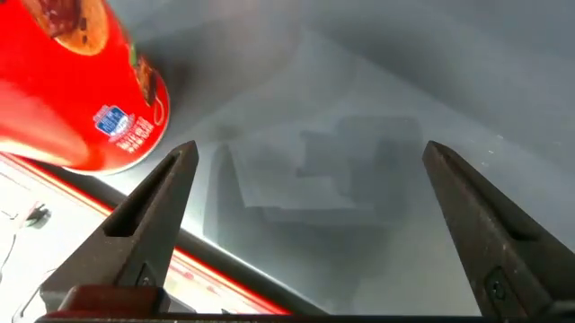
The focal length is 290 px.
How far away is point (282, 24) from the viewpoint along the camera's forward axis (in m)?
0.179

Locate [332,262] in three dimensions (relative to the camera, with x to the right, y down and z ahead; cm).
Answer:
(2.2, 5.0, 14.9)

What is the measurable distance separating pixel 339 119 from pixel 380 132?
25 millimetres

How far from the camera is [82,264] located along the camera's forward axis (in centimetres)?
7.0

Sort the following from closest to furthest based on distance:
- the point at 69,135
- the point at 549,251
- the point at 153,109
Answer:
the point at 549,251
the point at 69,135
the point at 153,109

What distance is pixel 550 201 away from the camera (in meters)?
0.172

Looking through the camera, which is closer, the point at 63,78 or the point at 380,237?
the point at 63,78

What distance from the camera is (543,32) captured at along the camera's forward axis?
0.652 ft

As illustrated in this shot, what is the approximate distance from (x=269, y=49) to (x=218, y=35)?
0.101ft

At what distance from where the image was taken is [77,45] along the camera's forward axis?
8.8 centimetres

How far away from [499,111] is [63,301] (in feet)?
0.729

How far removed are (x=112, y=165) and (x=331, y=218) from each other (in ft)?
0.366

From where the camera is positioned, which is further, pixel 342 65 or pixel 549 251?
pixel 342 65

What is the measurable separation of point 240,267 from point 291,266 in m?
0.025

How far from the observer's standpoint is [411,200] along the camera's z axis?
0.162 m

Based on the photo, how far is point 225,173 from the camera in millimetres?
153

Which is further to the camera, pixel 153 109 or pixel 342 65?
pixel 342 65

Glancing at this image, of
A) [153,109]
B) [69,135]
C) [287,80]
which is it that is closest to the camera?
[69,135]

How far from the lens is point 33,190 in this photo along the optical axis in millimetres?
150

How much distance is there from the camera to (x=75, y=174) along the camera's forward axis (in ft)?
0.497

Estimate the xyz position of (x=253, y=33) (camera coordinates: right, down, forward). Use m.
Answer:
(-0.021, -0.077, 0.175)

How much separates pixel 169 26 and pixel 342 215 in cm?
14.5

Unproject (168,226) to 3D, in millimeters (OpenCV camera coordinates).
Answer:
(-39, 21, 97)
